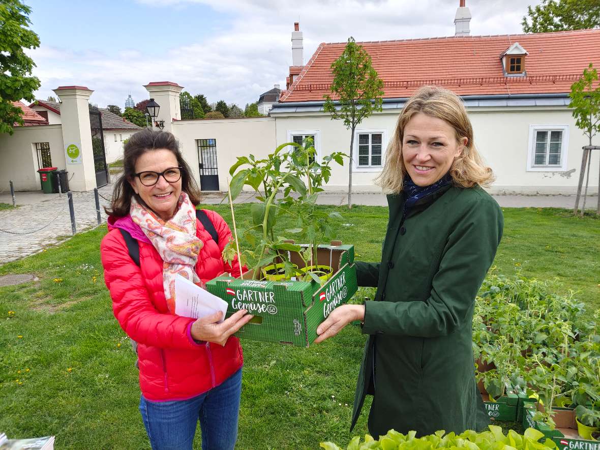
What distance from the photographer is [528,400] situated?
118 inches

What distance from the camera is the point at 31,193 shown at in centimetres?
1709

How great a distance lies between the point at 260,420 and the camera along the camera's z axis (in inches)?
130

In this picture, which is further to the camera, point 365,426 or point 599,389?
point 365,426

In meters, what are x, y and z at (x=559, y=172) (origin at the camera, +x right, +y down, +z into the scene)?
(8.98, -1.83, 14.75)

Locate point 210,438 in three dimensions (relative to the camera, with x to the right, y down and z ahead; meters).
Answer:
(-0.45, 1.07, 2.14)

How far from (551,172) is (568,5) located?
12.9 m

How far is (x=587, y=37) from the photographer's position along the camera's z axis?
55.1 ft

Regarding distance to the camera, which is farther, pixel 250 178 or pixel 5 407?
pixel 5 407

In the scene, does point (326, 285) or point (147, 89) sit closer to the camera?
point (326, 285)

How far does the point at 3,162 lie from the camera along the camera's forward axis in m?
17.3

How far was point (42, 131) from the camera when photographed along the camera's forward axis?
16969 millimetres

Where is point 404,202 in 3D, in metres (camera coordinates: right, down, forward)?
(0.45, -0.10, 1.84)

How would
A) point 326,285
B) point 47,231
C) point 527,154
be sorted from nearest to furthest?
point 326,285
point 47,231
point 527,154

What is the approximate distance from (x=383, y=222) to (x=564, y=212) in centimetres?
542

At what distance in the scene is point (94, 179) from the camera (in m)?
17.5

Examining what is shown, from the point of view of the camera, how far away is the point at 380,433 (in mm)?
1924

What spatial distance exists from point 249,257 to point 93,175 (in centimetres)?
1766

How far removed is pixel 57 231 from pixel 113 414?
834cm

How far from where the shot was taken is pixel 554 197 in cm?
1447

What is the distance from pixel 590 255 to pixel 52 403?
27.2 ft

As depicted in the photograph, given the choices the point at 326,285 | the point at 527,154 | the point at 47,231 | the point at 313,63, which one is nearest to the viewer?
the point at 326,285

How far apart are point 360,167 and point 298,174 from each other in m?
14.1
